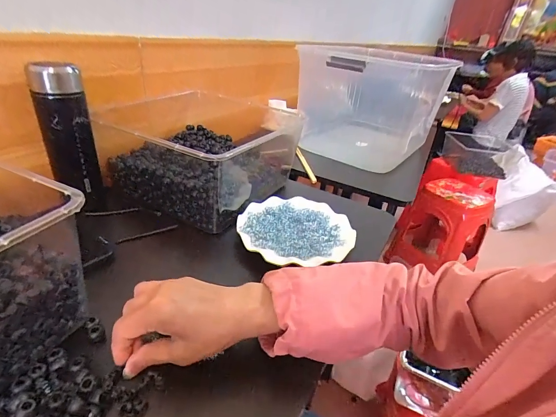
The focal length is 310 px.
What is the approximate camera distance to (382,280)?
346mm

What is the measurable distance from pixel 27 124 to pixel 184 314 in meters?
0.408

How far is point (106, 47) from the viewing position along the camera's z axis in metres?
0.526

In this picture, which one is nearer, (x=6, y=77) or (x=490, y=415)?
(x=490, y=415)

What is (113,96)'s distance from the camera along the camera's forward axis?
1.914ft

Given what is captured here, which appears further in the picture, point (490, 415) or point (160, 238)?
point (160, 238)

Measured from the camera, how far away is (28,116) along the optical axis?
46.0 cm

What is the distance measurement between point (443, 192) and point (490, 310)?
129.5cm

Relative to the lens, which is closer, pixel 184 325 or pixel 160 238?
pixel 184 325

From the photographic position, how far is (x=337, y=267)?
13.80 inches

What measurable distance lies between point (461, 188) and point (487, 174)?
0.278m

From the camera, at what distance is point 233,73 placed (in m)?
0.881

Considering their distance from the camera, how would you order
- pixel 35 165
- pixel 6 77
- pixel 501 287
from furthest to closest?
pixel 35 165 > pixel 6 77 > pixel 501 287

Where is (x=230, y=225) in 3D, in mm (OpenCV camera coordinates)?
(-77, 27, 504)

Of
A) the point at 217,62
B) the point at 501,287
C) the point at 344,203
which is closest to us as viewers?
the point at 501,287

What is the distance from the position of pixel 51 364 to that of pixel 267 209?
343 millimetres

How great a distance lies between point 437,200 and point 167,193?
126.3 cm

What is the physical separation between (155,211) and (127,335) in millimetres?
285

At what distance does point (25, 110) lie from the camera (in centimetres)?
45.6

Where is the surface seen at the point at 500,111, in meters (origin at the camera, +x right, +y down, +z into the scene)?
(1.616, -0.700, 2.261)

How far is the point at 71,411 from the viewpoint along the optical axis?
0.256m

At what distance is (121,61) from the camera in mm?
560

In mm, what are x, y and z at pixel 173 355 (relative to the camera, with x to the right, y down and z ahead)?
(-95, 133, 282)
